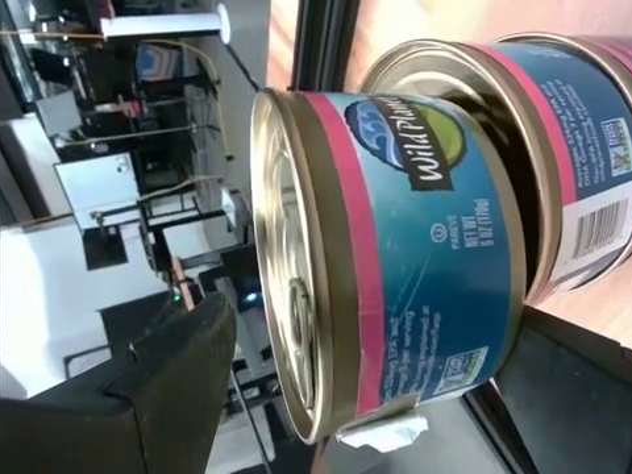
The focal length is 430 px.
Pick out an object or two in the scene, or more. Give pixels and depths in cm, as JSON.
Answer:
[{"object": "top tin", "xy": [387, 265], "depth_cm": 7.7}]

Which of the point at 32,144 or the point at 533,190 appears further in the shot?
the point at 32,144

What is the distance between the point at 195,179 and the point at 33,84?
5.099 feet

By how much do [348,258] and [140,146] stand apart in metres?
4.318

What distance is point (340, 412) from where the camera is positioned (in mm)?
86

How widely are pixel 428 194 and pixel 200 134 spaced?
4.406 metres

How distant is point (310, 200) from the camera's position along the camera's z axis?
7.7 cm

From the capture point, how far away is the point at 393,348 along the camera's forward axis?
0.080 m

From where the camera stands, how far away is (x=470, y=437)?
317 millimetres

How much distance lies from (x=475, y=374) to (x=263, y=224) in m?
0.066

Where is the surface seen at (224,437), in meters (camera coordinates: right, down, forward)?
(-0.775, 1.703, 3.584)

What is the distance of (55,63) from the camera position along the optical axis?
337.9cm

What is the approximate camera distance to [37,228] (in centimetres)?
400.5

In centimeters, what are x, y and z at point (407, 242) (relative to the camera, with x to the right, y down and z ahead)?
(1.7, 0.1, 7.9)

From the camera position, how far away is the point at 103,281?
3946mm

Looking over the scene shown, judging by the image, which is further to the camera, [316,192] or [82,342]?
[82,342]

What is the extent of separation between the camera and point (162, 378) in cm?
6.5

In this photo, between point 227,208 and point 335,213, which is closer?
point 335,213
